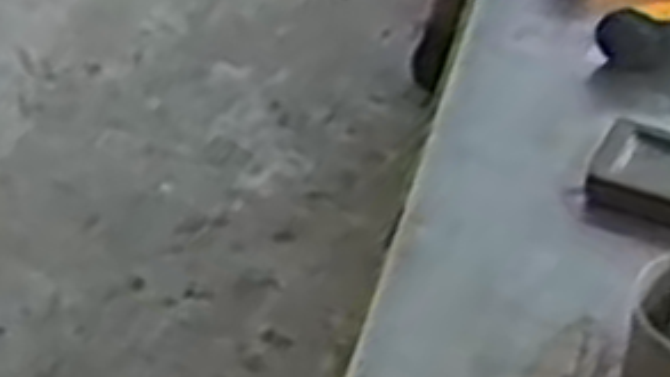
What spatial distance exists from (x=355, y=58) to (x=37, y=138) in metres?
0.33

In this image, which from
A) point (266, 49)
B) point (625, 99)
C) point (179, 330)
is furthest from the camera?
point (266, 49)

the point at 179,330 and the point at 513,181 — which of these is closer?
the point at 513,181

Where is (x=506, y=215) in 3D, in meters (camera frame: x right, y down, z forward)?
(0.047, 0.007, 0.477)

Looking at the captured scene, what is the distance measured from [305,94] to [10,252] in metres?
0.31

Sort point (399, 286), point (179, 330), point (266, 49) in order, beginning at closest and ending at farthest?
point (399, 286) → point (179, 330) → point (266, 49)

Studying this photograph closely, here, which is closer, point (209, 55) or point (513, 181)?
point (513, 181)

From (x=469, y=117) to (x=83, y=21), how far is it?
1.31 metres

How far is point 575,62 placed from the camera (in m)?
0.52

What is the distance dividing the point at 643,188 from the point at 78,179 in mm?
1164

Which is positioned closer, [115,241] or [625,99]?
[625,99]

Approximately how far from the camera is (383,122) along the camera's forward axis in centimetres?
162.5

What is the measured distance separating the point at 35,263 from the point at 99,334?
3.42 inches

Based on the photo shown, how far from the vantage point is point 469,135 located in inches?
19.73

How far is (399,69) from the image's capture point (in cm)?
169.6

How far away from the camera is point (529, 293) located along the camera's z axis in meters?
0.46

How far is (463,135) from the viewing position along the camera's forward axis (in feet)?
1.64

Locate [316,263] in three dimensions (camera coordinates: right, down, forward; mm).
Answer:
(-16, 65, 1504)

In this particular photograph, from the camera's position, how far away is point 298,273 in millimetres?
1499

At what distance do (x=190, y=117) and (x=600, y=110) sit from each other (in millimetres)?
1151

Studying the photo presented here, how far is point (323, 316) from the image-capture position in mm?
1443

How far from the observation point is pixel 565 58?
1.711 feet

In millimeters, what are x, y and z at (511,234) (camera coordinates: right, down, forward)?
(48, 12, 472)
